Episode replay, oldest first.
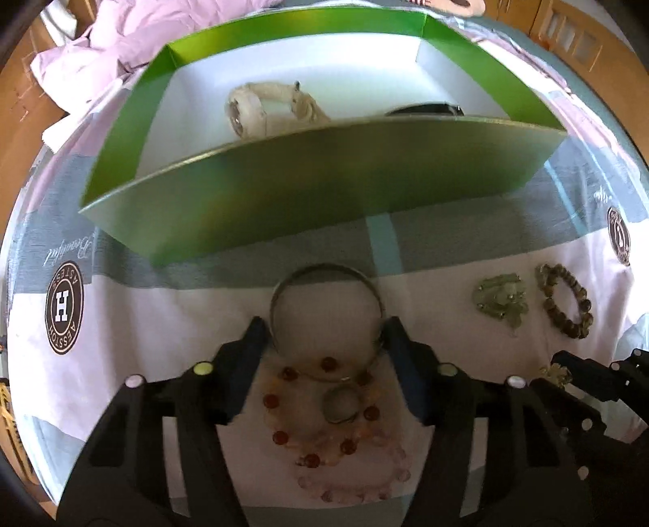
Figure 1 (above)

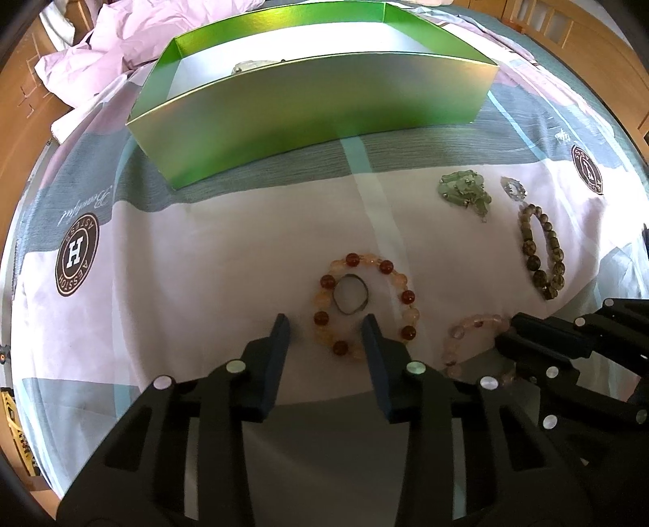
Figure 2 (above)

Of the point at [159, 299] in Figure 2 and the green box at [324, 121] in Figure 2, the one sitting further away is the green box at [324, 121] in Figure 2.
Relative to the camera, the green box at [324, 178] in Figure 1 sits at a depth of 3.9 inches.
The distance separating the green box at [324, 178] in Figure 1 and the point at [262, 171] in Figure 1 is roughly 1.0 inches.
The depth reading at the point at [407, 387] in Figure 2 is 2.8 inches.
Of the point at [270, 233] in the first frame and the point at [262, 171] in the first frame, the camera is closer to the point at [262, 171] in the first frame.
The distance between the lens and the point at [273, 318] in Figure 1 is 4.9 inches.
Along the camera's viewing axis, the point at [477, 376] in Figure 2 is 4.4 inches out.
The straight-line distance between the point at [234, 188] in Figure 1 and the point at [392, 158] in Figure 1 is 2.6 inches.
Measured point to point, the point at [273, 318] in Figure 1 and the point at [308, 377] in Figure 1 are 1.4 inches apart.
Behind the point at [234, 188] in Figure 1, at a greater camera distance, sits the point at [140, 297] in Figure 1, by 1.3 inches.
